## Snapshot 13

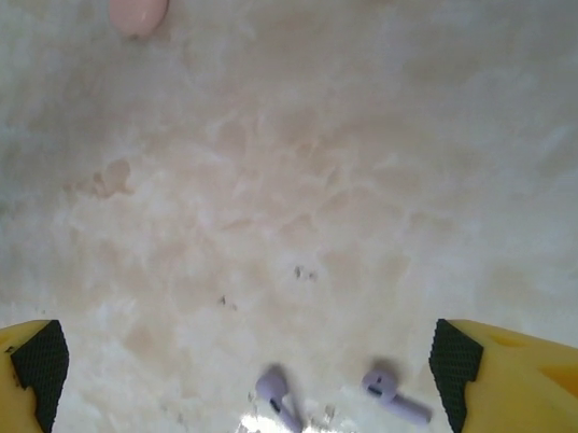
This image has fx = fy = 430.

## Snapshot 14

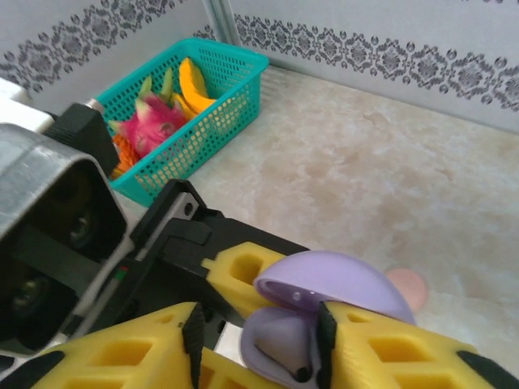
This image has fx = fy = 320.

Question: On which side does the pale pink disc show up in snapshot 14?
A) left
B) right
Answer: B

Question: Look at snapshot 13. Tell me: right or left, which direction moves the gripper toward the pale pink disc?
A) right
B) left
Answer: B

